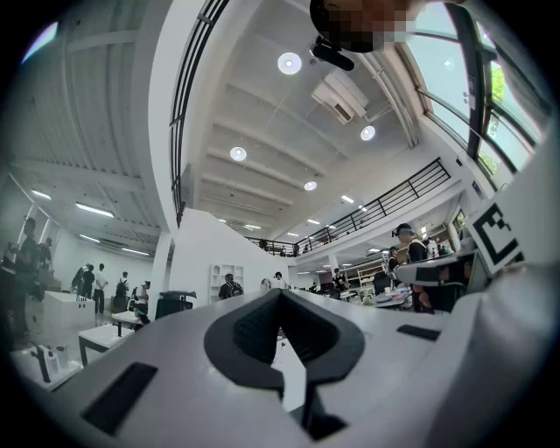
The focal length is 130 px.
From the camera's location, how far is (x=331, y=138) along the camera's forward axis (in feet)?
16.390

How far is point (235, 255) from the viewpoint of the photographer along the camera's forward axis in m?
4.425

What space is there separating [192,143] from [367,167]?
7.276 meters

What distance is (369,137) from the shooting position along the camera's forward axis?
372.9cm

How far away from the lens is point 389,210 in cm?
461.1

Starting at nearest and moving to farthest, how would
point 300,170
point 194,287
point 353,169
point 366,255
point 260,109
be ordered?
point 194,287, point 260,109, point 353,169, point 300,170, point 366,255

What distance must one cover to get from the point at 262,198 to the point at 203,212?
4552mm

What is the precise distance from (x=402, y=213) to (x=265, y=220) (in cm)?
917.6

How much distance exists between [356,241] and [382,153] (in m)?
4.188

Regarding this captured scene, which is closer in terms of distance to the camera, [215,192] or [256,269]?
[256,269]

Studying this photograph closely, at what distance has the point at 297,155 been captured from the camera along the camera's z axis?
19.021 feet

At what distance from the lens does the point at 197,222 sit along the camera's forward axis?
13.960 ft

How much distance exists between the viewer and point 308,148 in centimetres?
566.1

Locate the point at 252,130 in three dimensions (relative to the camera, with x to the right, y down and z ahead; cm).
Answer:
(-111.8, -378.9, 470.0)

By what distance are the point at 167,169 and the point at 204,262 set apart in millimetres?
2989

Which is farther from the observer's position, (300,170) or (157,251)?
(300,170)

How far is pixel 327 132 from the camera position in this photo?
4784 mm

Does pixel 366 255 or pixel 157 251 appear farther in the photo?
pixel 366 255

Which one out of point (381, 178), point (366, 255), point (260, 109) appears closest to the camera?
point (260, 109)

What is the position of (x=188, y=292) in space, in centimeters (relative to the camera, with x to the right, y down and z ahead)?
(-194.4, 148.5, 229.5)

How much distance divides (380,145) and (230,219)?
1045.6 cm

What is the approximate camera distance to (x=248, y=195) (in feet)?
26.908

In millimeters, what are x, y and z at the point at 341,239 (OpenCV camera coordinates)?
(2782, 726, 5594)
